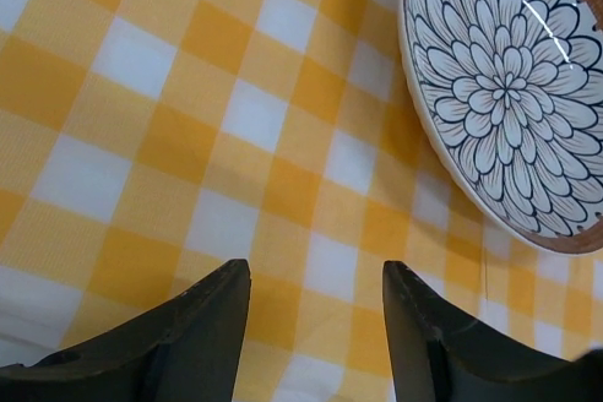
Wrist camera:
> If this photo were cut into a left photo and a right photo, which one, right or left, would the yellow-checked cloth at (179,98) mostly fit into? Return JSON.
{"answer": "left"}
> For a grab at the centre of this view, which way should the robot correct to get the yellow-checked cloth at (179,98), right or left? Return JSON.
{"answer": "left"}
